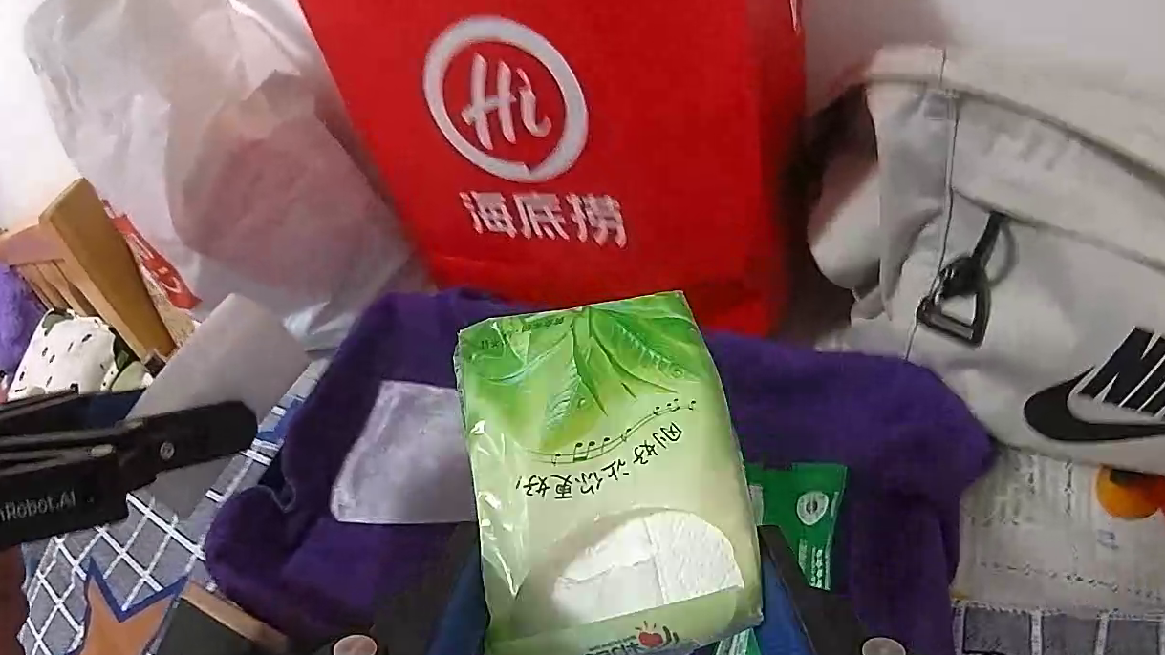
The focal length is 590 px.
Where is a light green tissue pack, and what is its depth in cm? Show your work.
Position in the image: (599, 437)
Opposite edges: (477, 508), (742, 468)
Size in pixels = sqrt((742 - 477)^2 + (508 - 468)^2) = 268 px
Real size ≈ 5.2 cm
Depth = focal length * real size / size in pixels = 590 * 5.2 / 268 = 11.4 cm
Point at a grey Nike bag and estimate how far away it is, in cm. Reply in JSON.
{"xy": [1077, 243], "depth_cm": 17.9}
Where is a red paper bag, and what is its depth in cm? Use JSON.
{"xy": [557, 28], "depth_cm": 20.2}
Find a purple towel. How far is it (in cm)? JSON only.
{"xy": [907, 442], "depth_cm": 24.2}
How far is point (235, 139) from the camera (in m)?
0.273
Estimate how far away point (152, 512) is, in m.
0.326
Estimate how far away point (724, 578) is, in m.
0.101
